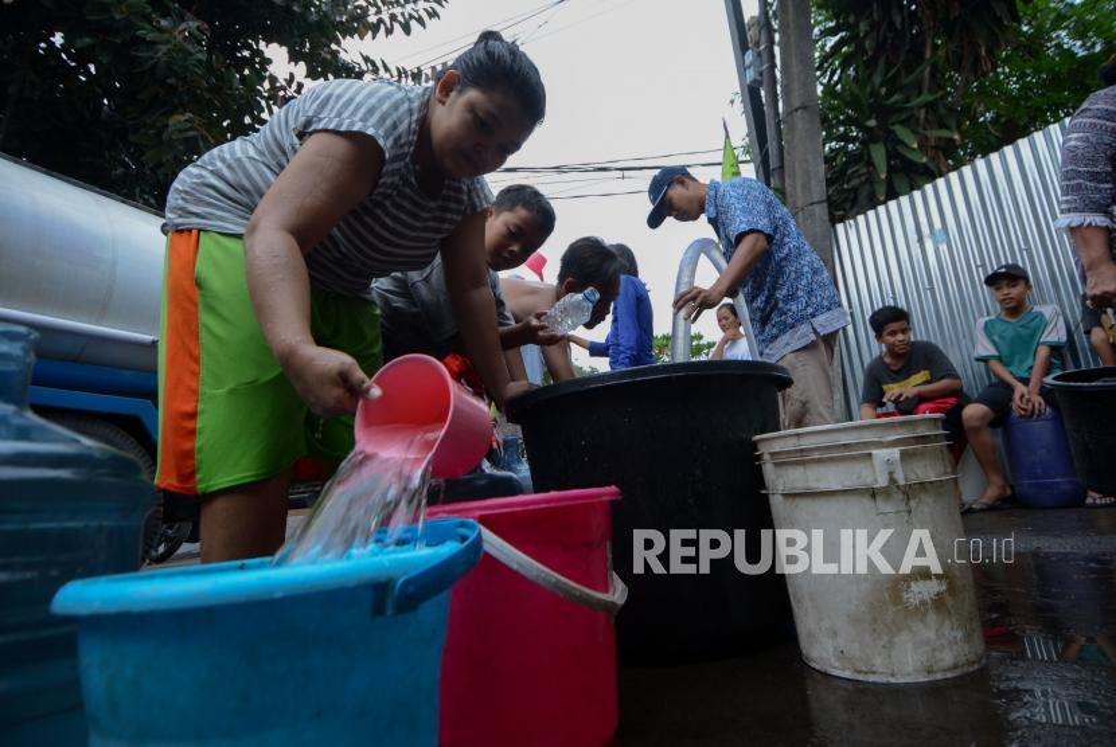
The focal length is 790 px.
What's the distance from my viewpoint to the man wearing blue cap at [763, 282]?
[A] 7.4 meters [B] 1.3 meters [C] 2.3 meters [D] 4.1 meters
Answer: C
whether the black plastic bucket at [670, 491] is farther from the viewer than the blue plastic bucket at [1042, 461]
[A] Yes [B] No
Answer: B
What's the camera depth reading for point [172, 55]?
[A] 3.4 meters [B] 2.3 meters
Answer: A
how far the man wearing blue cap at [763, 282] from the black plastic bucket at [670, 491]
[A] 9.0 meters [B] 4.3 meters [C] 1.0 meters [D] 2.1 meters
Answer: C
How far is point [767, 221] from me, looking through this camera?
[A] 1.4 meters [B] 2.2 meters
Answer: B
